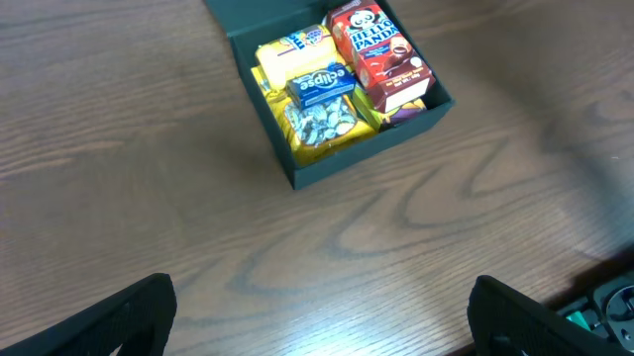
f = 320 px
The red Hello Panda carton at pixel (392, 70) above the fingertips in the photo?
yes
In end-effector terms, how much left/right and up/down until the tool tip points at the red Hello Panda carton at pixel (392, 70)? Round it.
right 8cm, up 2cm
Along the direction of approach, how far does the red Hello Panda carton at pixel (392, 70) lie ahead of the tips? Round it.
~30cm
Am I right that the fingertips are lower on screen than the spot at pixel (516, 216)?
yes
